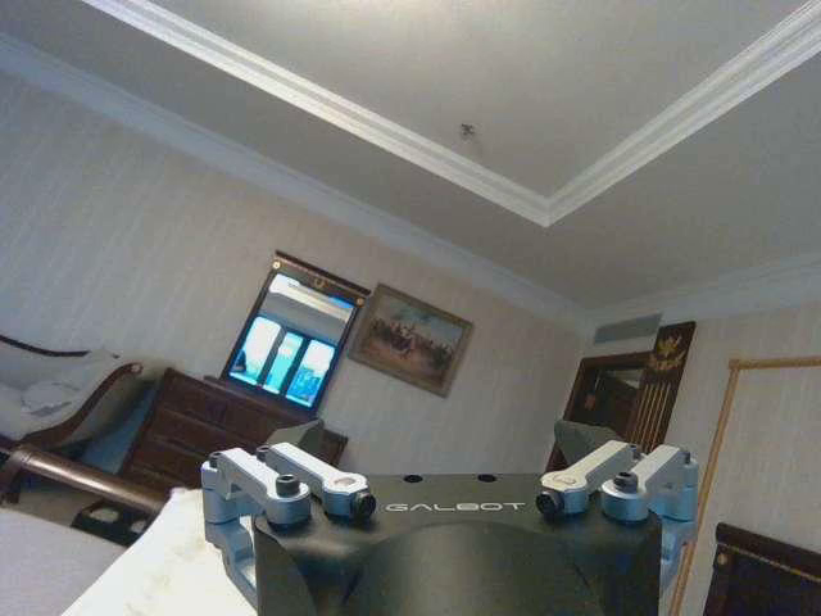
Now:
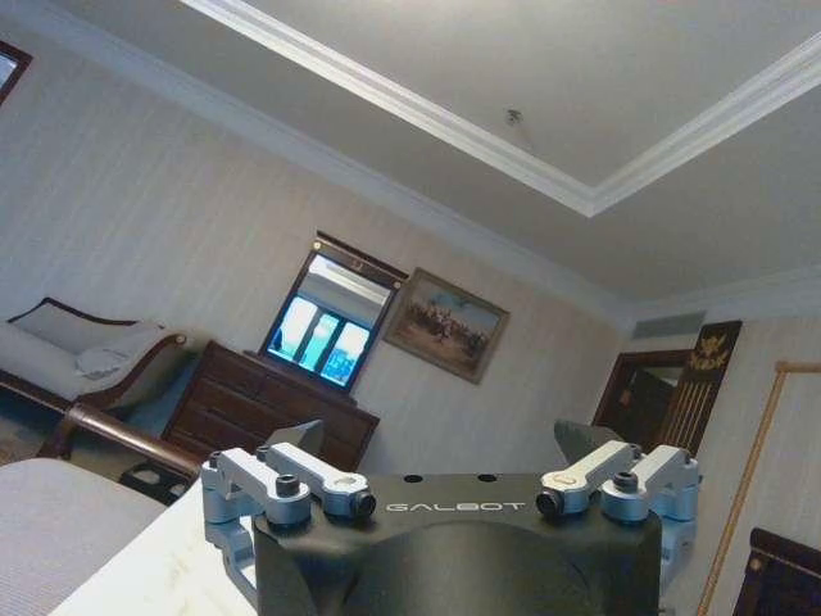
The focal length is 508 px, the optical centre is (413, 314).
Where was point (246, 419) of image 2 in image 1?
[210, 447]
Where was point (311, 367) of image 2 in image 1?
[275, 389]
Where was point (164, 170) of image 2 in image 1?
[113, 193]
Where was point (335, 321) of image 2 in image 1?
[299, 340]
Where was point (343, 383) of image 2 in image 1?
[309, 403]
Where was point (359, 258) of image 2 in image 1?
[320, 276]
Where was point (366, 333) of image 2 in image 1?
[331, 350]
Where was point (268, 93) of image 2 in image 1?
[220, 112]
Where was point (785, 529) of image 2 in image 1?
[748, 522]
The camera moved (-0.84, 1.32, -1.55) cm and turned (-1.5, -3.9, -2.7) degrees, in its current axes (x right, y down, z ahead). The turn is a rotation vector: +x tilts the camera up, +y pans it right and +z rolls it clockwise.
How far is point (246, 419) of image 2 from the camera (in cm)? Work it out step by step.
Same point in image 1: (210, 447)
Lens distortion: small
Corrected for the turn = (210, 447) rotated by (1.5, 3.9, 2.7) degrees = (245, 421)
Parallax in y = 421 - 419 = 2 px, too small to triangulate
Depth ~ 304.3 cm
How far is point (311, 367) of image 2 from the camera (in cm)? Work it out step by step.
Same point in image 1: (275, 389)
Lens distortion: small
Corrected for the turn = (275, 389) rotated by (1.5, 3.9, 2.7) degrees = (309, 369)
Parallax in x = 309 - 311 = -2 px, too small to triangulate
Depth ~ 357.6 cm
